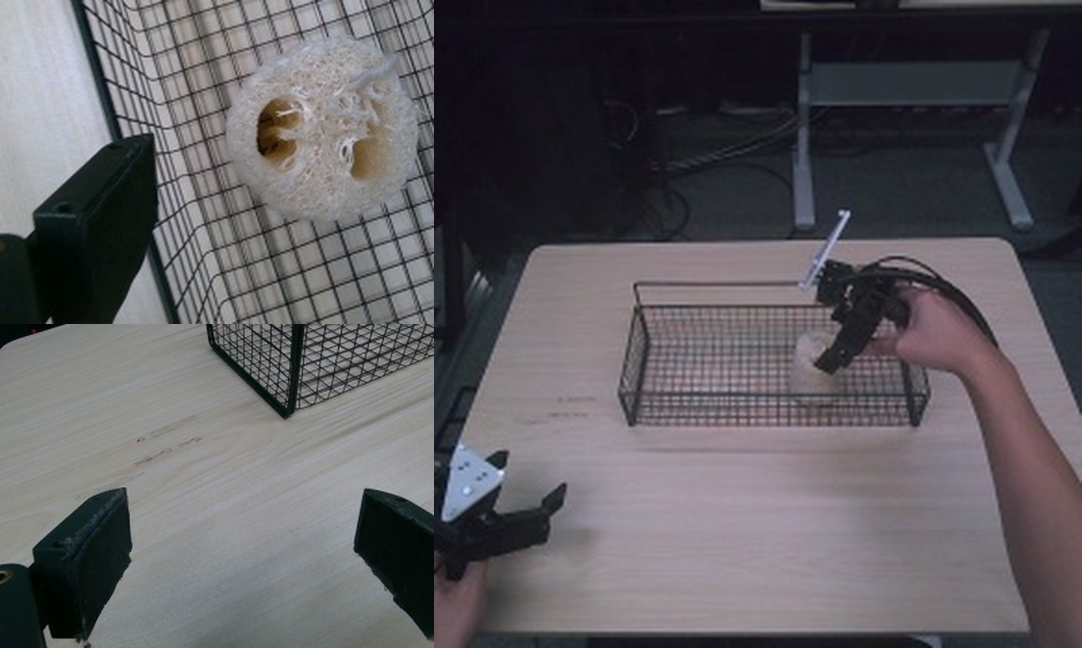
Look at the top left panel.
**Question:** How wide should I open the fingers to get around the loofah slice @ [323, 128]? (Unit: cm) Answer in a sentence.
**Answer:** Measured across, the loofah slice @ [323, 128] comes to 6.0 cm.

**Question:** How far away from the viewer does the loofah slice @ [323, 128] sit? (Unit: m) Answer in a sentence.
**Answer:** From where the picture was taken, the loofah slice @ [323, 128] is about 0.130 m away.

